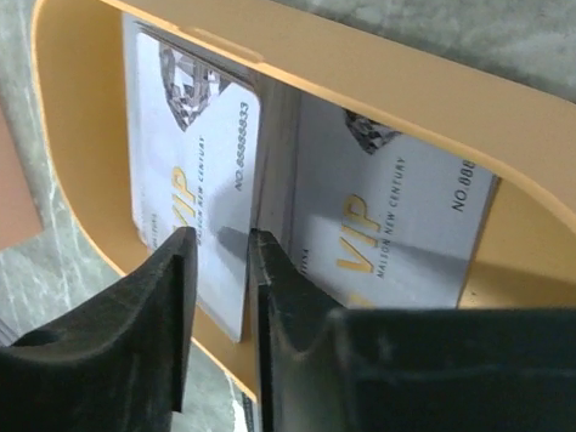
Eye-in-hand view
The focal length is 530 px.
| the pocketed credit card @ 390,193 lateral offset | right 4.4 cm |
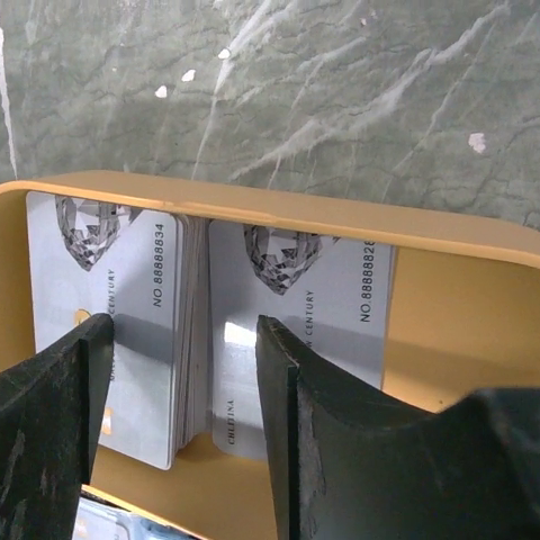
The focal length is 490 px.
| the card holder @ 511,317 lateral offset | right 8.7 cm |
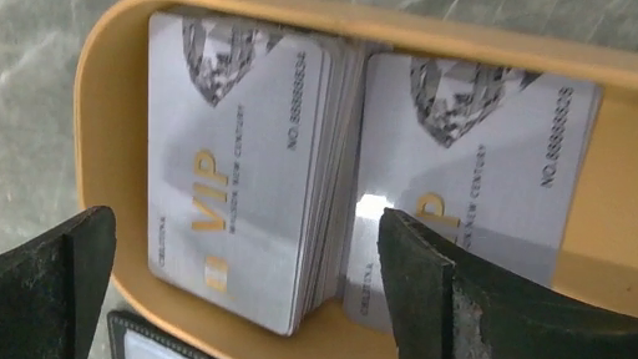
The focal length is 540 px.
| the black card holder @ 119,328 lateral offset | left 6.1 cm |
